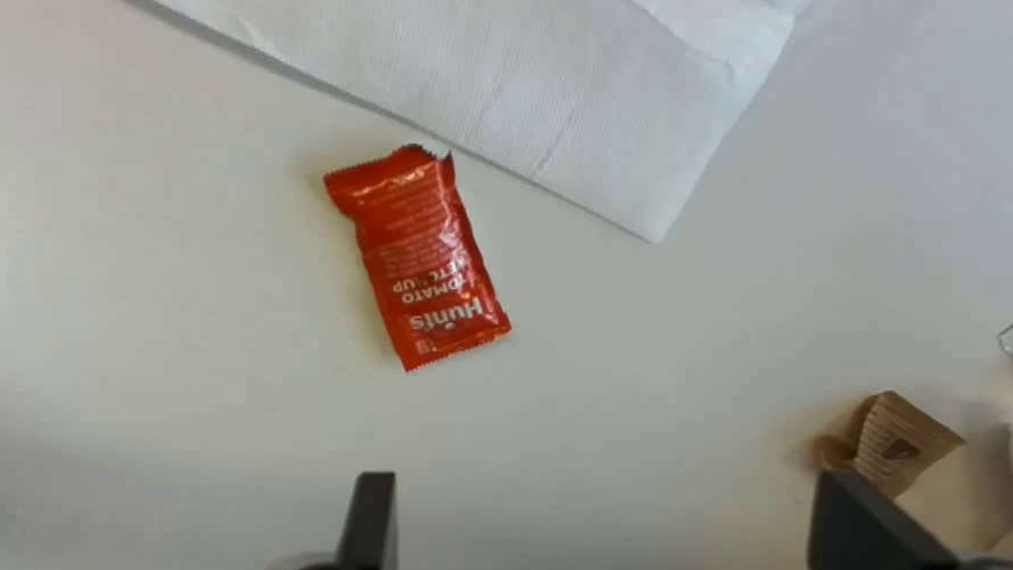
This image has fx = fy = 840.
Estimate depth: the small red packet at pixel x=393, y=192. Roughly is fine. 24 centimeters
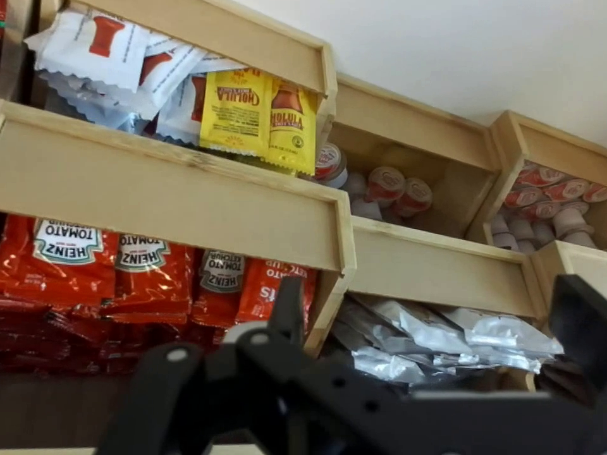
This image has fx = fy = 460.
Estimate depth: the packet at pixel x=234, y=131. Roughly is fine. 27 centimeters
